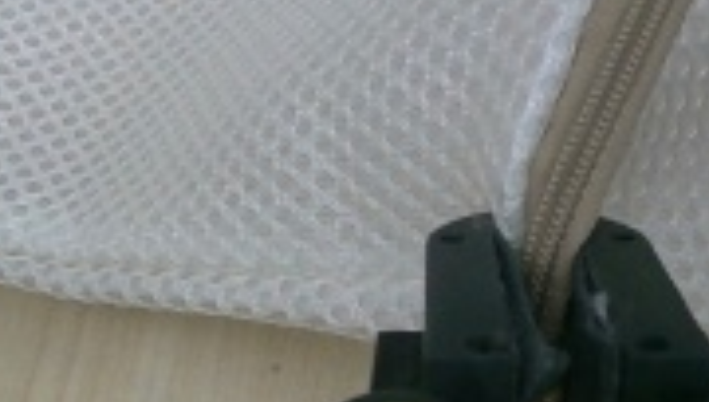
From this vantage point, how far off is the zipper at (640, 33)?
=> Estimated at 9.3 centimetres.
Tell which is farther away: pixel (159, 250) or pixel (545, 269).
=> I'd go with pixel (159, 250).
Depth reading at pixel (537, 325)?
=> Roughly 9.4 centimetres.
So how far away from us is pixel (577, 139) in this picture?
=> It's about 9.4 centimetres away.
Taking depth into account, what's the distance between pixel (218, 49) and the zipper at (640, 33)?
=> My estimate is 10.5 centimetres.
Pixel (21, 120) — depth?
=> 18.2 centimetres.
